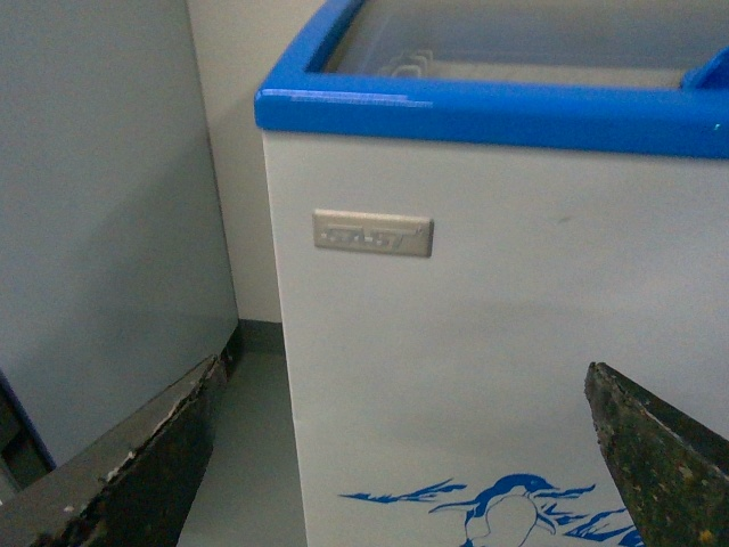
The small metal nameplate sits 7.2 inches from the gripper's fingertips.
